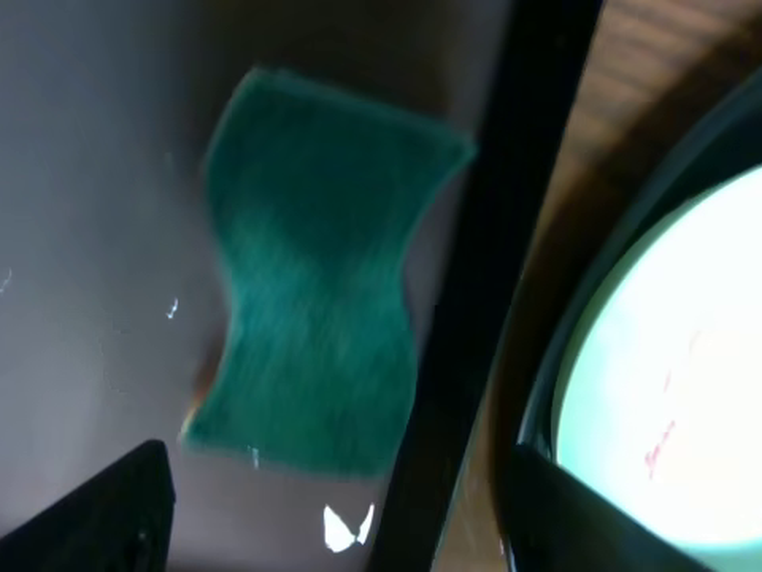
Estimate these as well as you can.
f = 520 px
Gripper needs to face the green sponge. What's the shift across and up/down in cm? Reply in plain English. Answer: Lining the jaws up with the green sponge requires a translation of 0.1 centimeters to the left and 3.9 centimeters up.
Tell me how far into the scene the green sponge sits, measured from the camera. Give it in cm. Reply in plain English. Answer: The camera sees the green sponge at a depth of 14.3 centimeters.
